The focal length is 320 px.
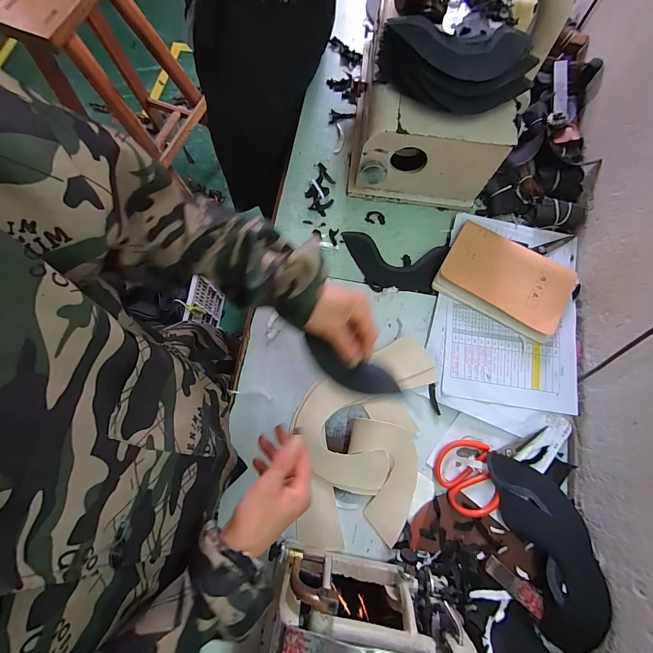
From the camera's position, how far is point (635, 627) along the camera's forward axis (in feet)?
1.217

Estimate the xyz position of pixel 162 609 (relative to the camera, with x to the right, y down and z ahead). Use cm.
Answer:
(-14.1, 24.2, 27.6)

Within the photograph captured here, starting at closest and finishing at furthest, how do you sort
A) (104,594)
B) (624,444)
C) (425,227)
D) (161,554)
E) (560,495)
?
(104,594) < (161,554) < (624,444) < (560,495) < (425,227)

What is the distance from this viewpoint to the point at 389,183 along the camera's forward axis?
0.583 meters

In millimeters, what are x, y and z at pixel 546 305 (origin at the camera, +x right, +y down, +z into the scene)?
(356, -33, 522)

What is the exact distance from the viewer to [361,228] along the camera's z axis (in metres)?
0.599

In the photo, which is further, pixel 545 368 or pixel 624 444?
pixel 545 368

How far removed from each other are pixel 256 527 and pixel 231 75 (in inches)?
29.82

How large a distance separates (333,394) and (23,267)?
0.403 meters

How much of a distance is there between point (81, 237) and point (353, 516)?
47.7 cm

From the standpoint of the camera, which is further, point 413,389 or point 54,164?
point 413,389

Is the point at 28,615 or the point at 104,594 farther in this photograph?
the point at 104,594

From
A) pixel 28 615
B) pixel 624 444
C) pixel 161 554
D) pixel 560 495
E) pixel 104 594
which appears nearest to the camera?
pixel 28 615

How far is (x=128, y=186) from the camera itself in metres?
0.270

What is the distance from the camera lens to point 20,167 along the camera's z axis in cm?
18.0

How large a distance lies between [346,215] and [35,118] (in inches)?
18.43

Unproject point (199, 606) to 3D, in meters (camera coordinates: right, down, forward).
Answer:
(-0.108, 0.237, 0.273)

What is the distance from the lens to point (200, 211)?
347mm

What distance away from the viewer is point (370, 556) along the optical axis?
465 mm

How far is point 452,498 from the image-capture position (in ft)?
1.577

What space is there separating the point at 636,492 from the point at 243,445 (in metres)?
0.515

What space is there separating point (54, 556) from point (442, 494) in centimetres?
46.2

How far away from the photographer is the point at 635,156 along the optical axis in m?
0.483
